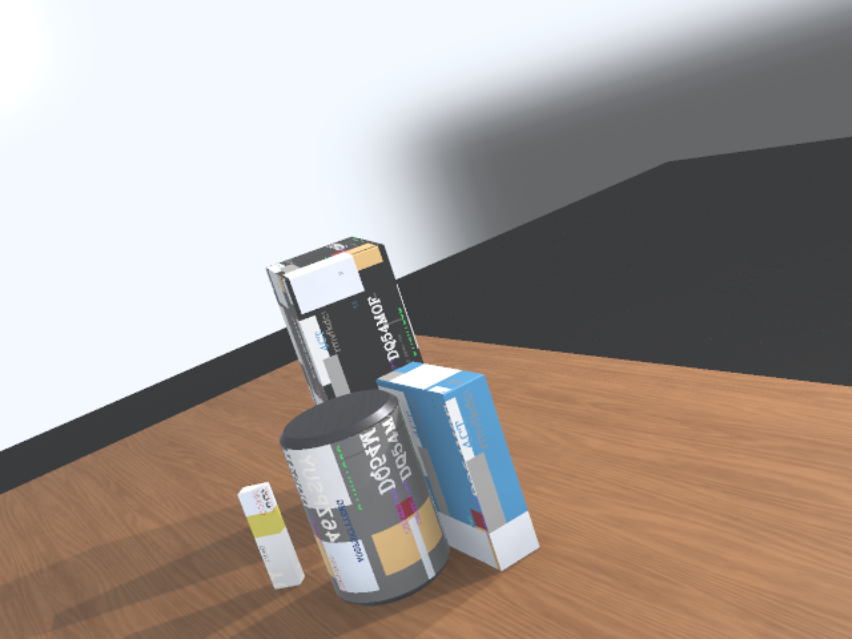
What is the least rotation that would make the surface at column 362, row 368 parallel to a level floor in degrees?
90°.
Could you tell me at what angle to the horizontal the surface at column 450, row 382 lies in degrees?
1°.
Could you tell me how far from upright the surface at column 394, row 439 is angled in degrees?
0°.
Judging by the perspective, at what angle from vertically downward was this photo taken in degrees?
77°.
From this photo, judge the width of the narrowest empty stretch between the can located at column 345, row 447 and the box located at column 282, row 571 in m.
0.031 m.
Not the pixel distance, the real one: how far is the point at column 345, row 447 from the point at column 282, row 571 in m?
0.133 m.
